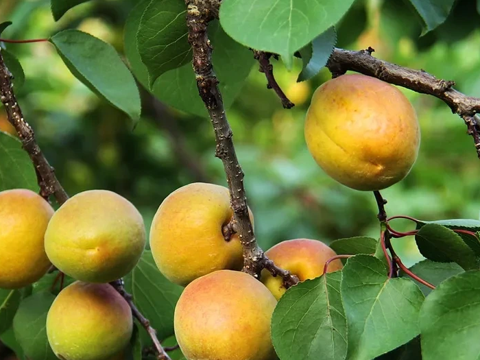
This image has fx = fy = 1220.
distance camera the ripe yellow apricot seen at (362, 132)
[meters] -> ~0.480 meters
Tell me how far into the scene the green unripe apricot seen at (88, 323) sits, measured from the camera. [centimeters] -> ~53.9 centimeters
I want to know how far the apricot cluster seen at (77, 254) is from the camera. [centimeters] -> ~52.9 centimeters
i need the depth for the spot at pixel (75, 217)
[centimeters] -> ~53.5 centimeters
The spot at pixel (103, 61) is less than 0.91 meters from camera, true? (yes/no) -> yes
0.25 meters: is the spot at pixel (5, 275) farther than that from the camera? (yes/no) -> yes
